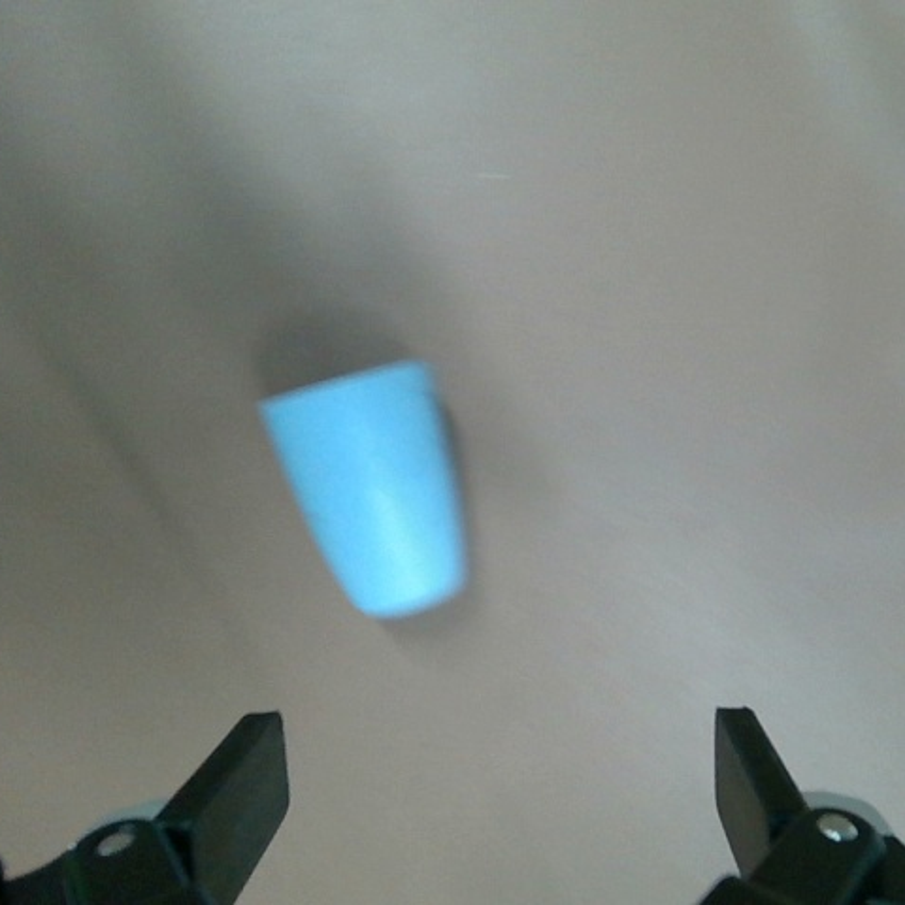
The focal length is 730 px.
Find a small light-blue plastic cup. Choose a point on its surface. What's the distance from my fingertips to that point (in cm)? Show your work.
Where the fingertips would meet: at (501, 721), depth ≈ 16.4 cm
Small light-blue plastic cup: at (359, 438), depth ≈ 31.3 cm
Ahead = object depth − fingertip depth = 31.3 − 16.4 = 14.9 cm
Right of the fingertips ≈ -7.1 cm
Down from the fingertips ≈ -6.7 cm
Total distance = √(ahead² + right² + down²) = √(14.9² + (-7.1)² + (-6.7)²) = 17.8 cm
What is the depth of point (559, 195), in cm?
36.5
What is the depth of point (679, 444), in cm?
37.7
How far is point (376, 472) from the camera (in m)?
0.316
